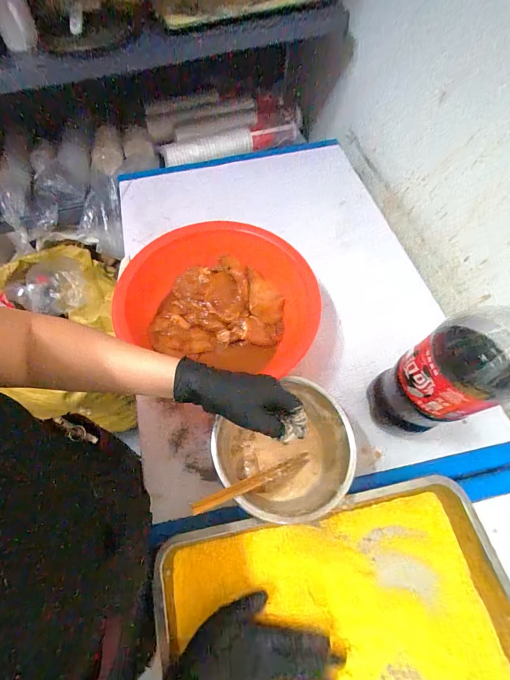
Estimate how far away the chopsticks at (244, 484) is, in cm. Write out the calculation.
Edges: (191, 510), (308, 459)
Real size ≈ 17.5 cm
Apparent size = √((308 - 191)² + (510 - 459)²) = 128 px
Focal length ≈ 320 px
Distance from the camera = focal length × real size / apparent size = 320 × 17.5 / 128 = 43.8 cm
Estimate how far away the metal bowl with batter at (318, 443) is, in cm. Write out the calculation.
Edges: (287, 376), (287, 524)
Real size ≈ 22.2 cm
Apparent size = 524 - 376 = 148 px
Distance from the camera = focal length × real size / apparent size = 320 × 22.2 / 148 = 48.0 cm
